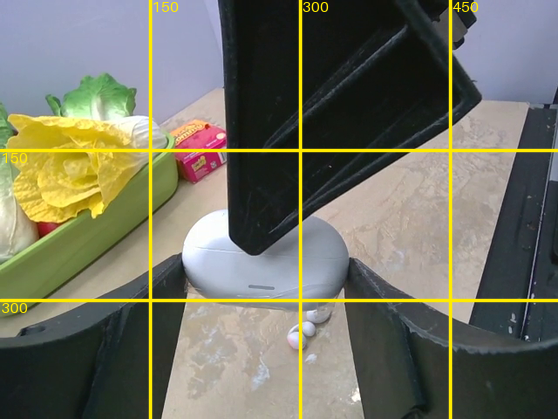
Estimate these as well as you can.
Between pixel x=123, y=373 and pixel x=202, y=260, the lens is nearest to pixel x=123, y=373.
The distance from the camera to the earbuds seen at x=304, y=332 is 12 inches.
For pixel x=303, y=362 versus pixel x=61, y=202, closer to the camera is pixel x=303, y=362.
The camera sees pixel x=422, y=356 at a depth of 3 inches.
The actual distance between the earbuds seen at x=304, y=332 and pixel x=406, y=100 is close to 10 inches.
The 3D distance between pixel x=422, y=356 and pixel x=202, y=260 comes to 3 inches.
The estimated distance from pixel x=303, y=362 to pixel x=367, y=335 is 8 inches.
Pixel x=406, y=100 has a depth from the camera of 3 inches.
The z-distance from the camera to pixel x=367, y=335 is 4 inches.
